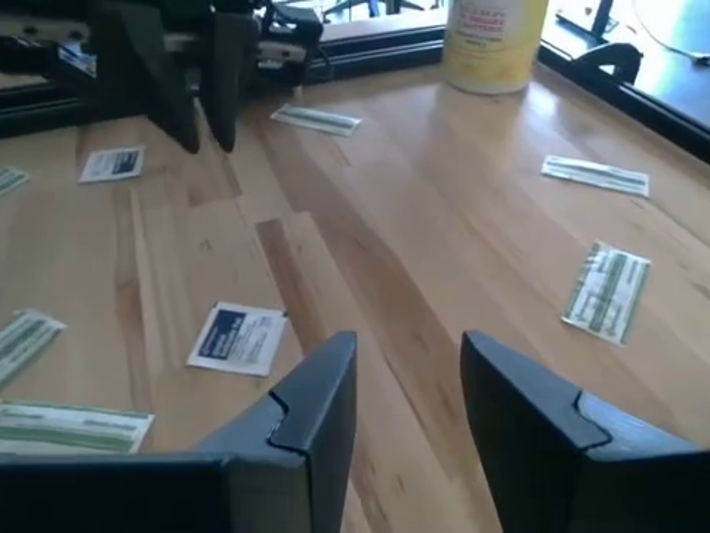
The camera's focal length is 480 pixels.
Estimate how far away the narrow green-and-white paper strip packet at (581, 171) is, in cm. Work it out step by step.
True size ≈ 9.0 cm
Endpoints: (543, 163), (648, 185)
Size in pixels = √((648 - 543)² + (185 - 163)²) = 107 px
Distance from the camera = focal length · true size / size in pixels = 480 · 9.0 / 107 = 40.4 cm
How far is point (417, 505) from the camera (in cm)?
22.7
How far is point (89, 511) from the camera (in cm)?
3.4
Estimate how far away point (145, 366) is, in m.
0.281
